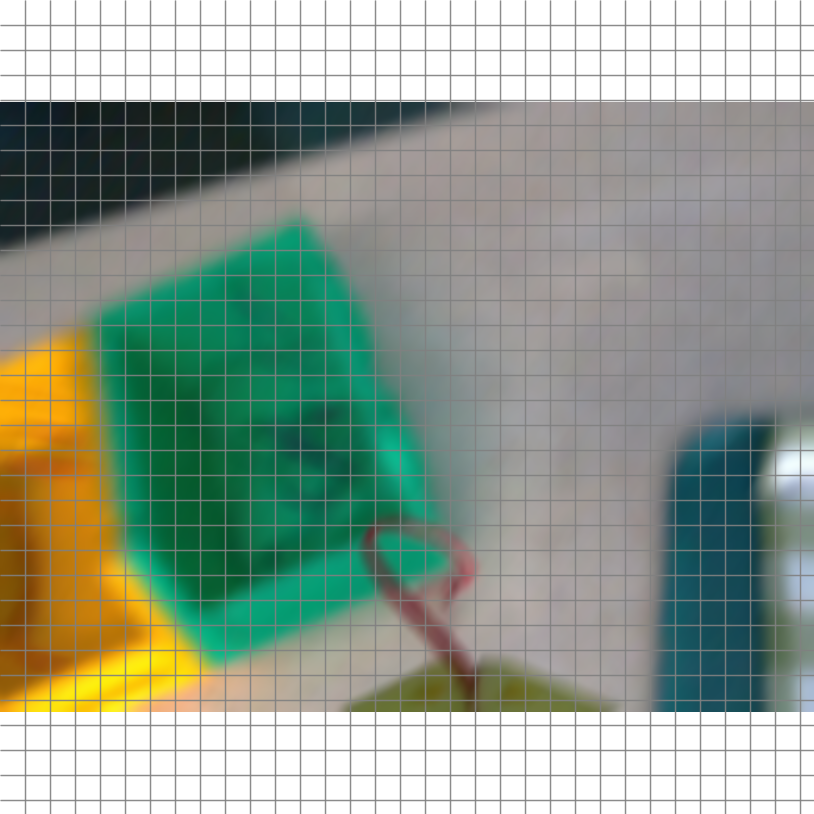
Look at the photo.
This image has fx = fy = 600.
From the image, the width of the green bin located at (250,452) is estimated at 118 mm.
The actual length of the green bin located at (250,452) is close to 181 mm.
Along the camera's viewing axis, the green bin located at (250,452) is 334 mm out.
